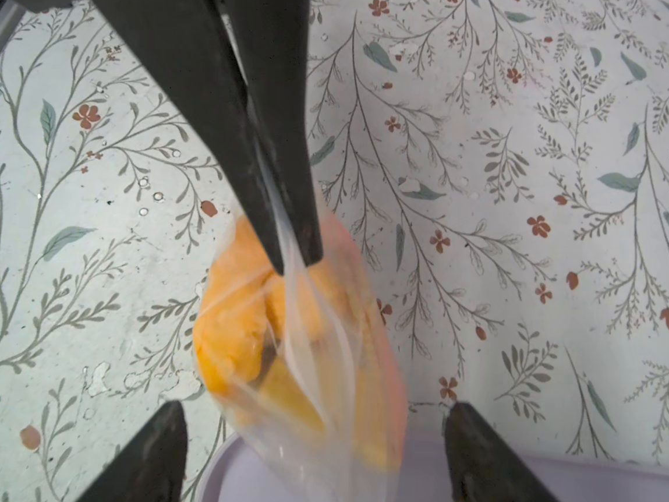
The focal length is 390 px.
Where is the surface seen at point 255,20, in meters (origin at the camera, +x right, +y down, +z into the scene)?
(-0.016, -0.043, 0.072)

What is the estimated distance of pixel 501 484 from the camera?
2.99 inches

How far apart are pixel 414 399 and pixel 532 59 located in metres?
0.289

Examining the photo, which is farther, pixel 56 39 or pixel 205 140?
pixel 56 39

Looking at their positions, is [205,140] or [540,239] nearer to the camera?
[205,140]

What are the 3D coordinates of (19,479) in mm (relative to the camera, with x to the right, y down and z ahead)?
(-144, 96, 183)

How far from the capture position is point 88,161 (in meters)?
0.227

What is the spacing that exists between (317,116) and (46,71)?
181 millimetres

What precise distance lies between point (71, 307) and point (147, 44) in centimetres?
18.0

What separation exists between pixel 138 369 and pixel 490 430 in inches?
7.05

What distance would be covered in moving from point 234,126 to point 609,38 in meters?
0.435

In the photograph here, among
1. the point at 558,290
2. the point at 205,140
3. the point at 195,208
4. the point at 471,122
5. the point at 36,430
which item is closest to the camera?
the point at 205,140

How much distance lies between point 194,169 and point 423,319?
0.551 ft

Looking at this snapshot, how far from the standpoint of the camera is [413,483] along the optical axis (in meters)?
0.219

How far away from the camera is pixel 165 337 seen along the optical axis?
0.695 ft

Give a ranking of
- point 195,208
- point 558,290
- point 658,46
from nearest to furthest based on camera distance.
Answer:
point 195,208 < point 558,290 < point 658,46

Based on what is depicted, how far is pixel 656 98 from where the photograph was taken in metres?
0.357

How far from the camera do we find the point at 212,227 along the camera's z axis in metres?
0.234

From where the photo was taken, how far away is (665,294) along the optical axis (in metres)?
0.294

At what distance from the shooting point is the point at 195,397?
0.208 metres

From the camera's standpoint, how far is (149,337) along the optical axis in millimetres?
210

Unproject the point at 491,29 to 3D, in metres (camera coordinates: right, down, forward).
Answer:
(0.140, -0.186, 0.338)

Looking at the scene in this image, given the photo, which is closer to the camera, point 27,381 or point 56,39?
point 27,381
